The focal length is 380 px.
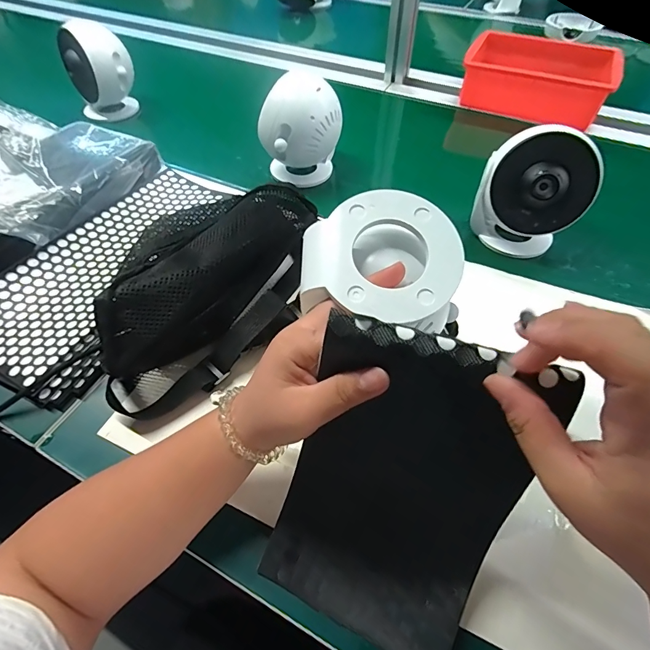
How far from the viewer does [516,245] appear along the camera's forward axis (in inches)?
19.07

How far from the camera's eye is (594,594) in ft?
0.861

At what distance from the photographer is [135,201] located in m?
0.501

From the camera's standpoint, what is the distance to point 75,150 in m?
0.492

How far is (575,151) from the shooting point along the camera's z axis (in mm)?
399

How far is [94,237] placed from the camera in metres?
0.463

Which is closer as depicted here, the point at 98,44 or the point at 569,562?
the point at 569,562

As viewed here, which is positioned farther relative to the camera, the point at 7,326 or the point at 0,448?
the point at 0,448

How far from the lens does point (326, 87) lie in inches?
19.31

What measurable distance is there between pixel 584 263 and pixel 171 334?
1.589 ft

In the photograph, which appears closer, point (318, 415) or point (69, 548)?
point (318, 415)

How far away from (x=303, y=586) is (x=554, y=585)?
17.9cm

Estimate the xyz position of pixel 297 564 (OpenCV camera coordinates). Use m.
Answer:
(-0.020, 0.172, 0.276)

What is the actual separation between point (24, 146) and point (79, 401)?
349mm

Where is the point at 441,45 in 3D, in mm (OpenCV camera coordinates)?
(378, -913, 1254)

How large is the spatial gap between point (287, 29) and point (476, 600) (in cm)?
130.4

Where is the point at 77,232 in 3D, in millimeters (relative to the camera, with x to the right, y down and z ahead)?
(-293, -110, 455)

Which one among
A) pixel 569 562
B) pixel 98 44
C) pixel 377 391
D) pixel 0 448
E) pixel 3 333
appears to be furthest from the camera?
pixel 0 448

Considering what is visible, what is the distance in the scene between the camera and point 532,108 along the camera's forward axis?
25.62 inches

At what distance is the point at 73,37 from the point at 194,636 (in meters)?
0.843

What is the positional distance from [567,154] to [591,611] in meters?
0.404

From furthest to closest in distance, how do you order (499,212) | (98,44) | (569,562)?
1. (98,44)
2. (499,212)
3. (569,562)

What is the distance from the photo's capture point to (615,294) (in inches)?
17.35
